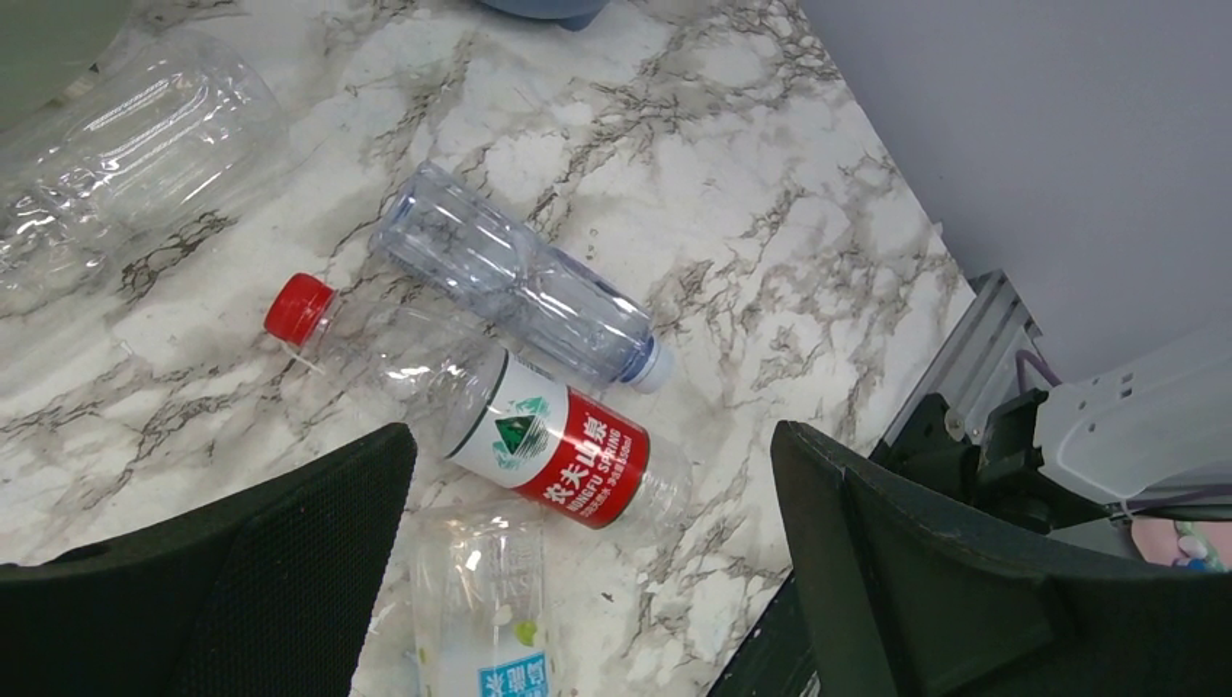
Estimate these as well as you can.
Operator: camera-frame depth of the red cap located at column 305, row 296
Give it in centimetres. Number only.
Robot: 28.1
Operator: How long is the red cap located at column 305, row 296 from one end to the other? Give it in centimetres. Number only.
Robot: 3.1
